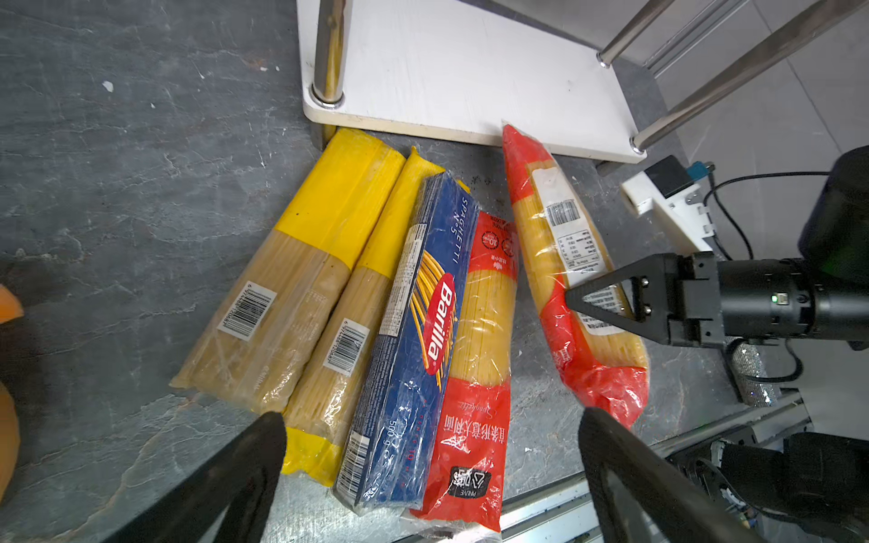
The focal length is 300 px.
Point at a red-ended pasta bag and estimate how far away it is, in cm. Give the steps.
Position in the image: (599, 355)
Opposite edges: (531, 290), (609, 259)
Span in the image = √((609 - 531)² + (290 - 259)²) = 84 px
True span ≈ 7.3 cm
Depth = focal length × true span / span in the image = 300 × 7.3 / 84 = 26.1 cm
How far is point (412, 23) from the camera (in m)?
0.351
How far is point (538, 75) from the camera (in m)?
0.423
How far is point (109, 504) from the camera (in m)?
0.195
